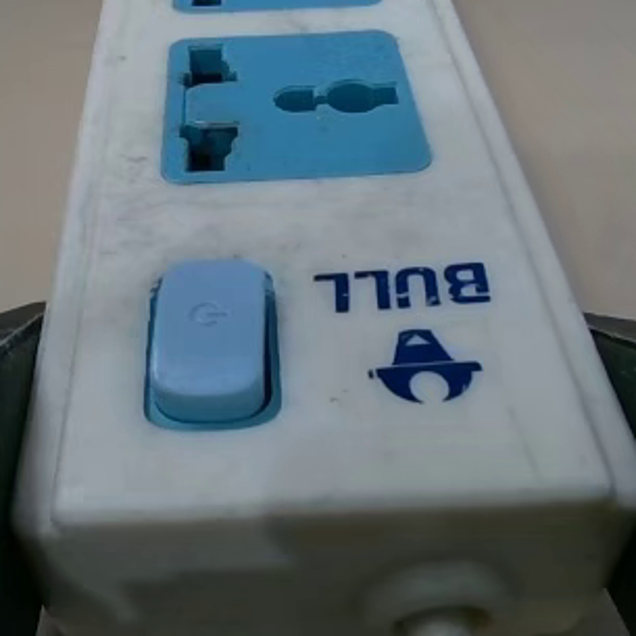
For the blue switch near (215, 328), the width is 11 mm.
